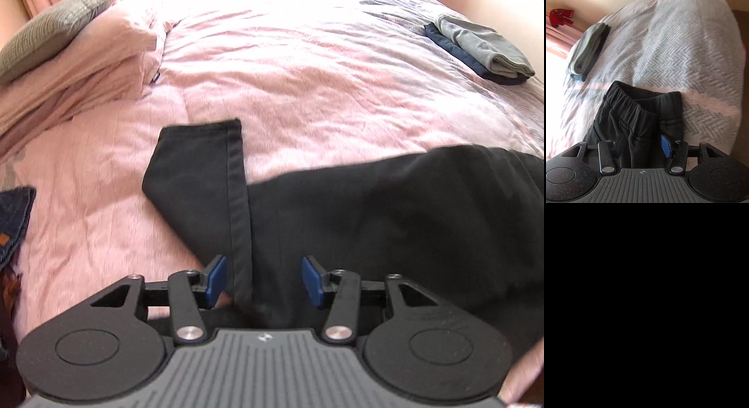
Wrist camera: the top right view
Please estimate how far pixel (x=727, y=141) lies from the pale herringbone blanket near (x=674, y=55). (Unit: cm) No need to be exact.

16 cm

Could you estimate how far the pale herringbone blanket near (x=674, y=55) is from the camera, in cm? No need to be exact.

19 cm

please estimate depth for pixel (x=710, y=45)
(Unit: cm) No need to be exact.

15 cm

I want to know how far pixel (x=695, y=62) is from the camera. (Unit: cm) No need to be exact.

16 cm

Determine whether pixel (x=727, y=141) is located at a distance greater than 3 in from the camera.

yes

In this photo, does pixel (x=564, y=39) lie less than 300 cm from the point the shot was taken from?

yes

